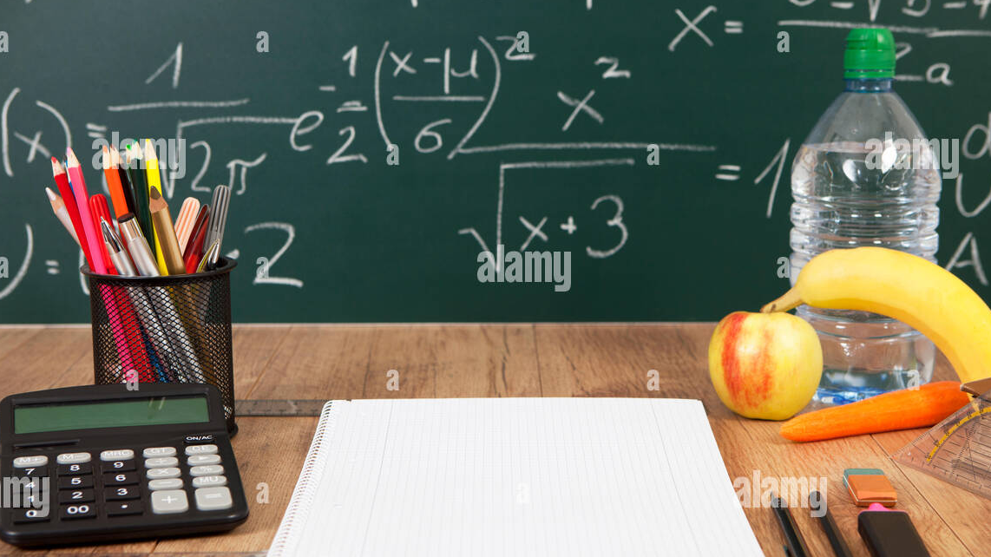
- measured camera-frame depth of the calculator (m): 0.714
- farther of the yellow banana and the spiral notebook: yellow banana
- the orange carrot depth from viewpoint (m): 0.833
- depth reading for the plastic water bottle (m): 1.012
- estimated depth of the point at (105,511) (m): 0.690
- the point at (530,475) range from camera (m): 0.744
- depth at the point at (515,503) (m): 0.714
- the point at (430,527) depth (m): 0.690
